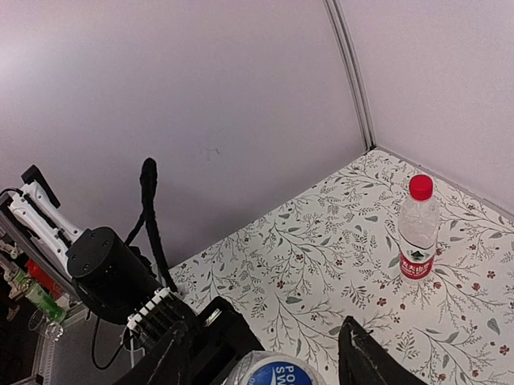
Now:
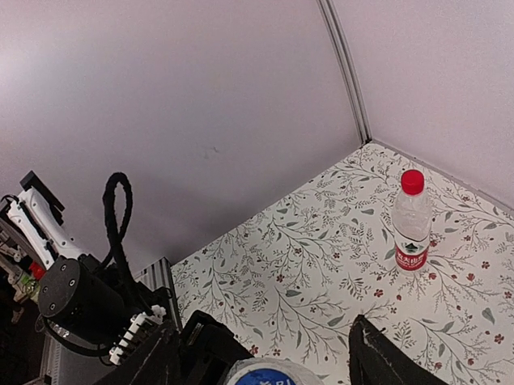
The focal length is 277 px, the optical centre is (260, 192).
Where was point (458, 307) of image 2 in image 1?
[463, 317]
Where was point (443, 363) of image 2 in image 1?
[447, 375]
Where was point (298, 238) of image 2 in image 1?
[300, 244]
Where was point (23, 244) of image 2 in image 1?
[19, 241]
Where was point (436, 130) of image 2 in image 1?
[442, 137]
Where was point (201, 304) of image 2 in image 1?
[198, 309]
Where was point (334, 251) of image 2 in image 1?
[337, 258]
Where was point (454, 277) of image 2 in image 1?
[459, 286]
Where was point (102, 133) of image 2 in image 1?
[103, 131]
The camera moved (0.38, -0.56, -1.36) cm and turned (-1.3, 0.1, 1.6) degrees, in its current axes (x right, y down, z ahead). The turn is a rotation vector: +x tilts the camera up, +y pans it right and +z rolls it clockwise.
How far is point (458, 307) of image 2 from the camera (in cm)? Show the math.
Same point in image 1: (463, 317)
Lens distortion: too large to triangulate
Depth by eye: about 34.8 cm
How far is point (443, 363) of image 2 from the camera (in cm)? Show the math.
Same point in image 1: (447, 375)
Lens distortion: too large to triangulate
Depth by eye: about 29.5 cm
